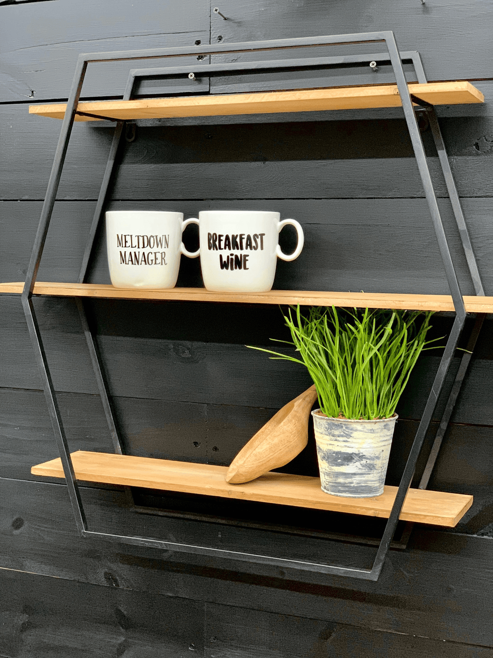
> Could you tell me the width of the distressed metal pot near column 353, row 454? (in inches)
Somewhere near 3.7 inches.
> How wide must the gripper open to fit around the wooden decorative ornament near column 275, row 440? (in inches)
Something like 2.0 inches.
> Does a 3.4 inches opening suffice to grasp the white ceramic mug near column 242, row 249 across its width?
nope
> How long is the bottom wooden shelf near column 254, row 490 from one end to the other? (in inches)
I'd guess 20.5 inches.
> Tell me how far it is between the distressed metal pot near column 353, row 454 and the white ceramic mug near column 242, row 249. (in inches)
The distance is about 10.5 inches.
